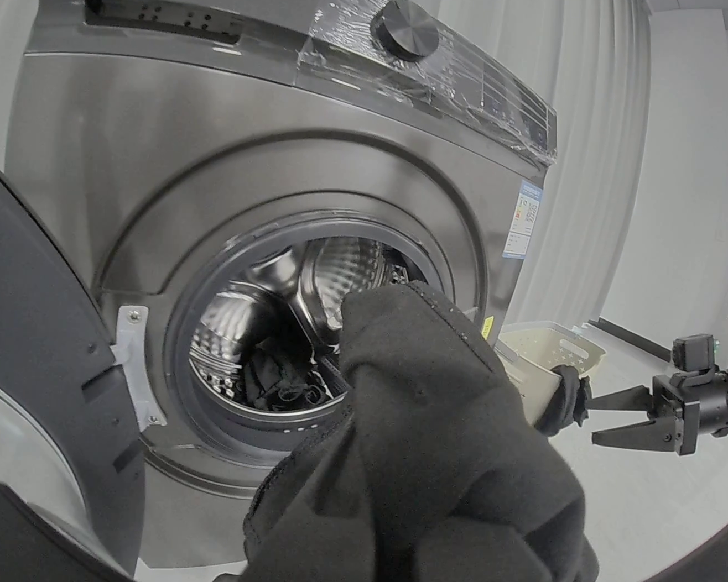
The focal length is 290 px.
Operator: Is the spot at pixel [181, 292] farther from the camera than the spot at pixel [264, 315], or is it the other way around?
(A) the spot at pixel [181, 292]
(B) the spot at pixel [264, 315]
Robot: B
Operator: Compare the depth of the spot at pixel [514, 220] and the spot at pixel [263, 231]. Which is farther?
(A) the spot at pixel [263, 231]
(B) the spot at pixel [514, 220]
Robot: B
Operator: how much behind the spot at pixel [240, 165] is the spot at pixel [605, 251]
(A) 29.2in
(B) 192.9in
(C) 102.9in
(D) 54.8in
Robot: D
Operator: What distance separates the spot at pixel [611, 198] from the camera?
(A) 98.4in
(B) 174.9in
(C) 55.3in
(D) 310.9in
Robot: C
